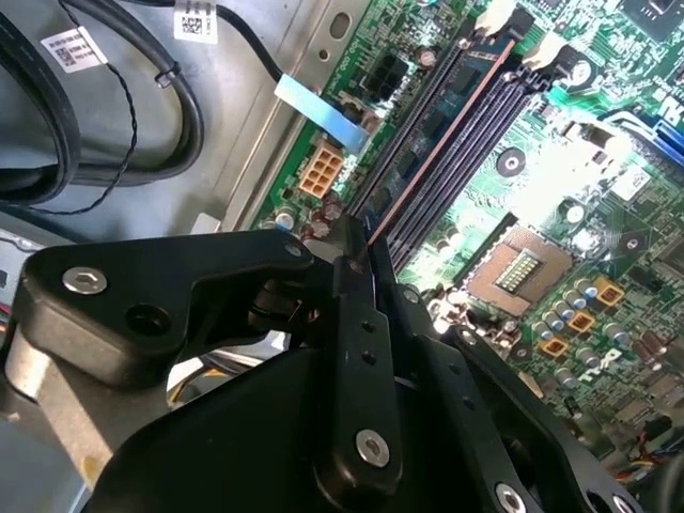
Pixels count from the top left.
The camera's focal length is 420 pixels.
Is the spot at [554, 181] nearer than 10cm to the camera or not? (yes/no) no
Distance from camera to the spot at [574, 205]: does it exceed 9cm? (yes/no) yes
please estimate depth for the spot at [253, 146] 17.9cm
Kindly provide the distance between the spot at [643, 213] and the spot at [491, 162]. 7.7cm
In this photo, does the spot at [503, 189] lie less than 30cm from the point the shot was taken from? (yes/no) yes
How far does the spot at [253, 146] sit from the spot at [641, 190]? 16.8cm
